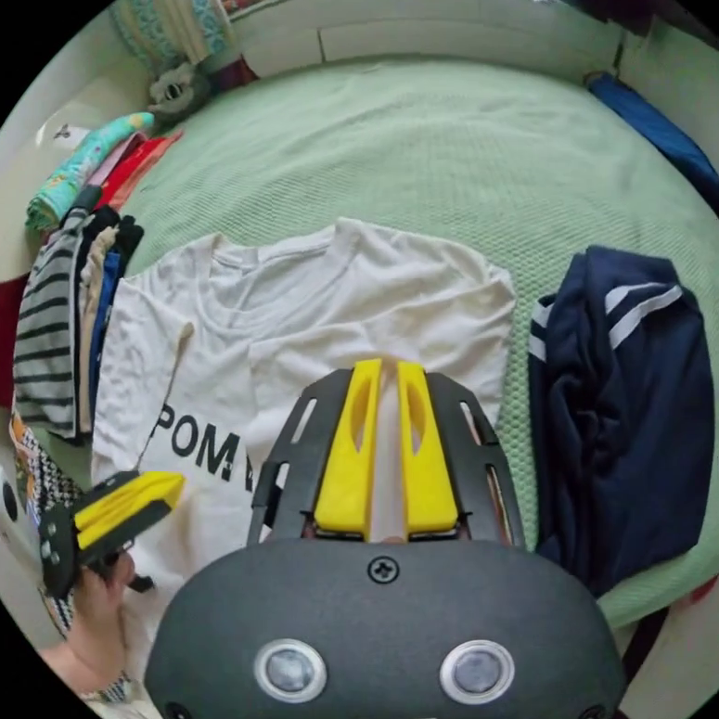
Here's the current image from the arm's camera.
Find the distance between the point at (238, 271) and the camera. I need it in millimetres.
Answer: 268 mm
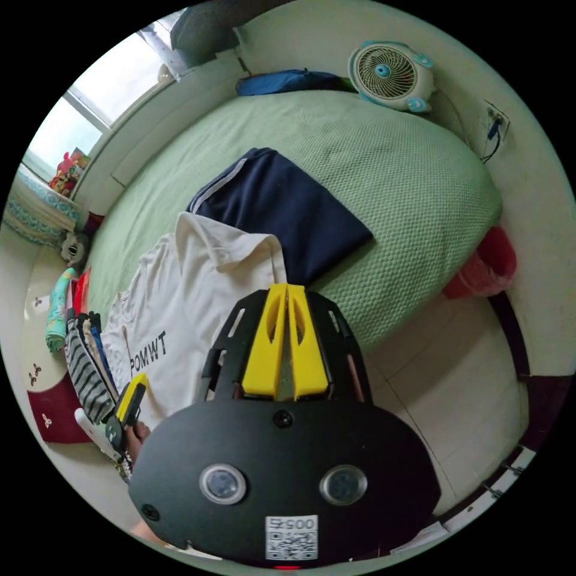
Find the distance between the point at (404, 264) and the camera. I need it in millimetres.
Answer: 193 mm
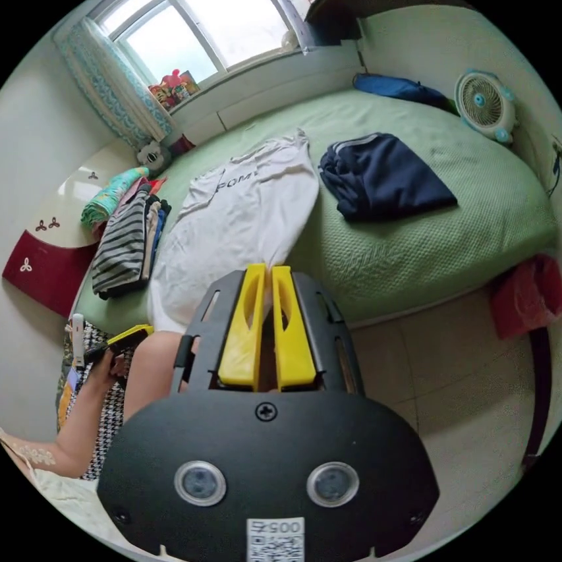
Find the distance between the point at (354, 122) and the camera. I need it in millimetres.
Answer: 498 mm
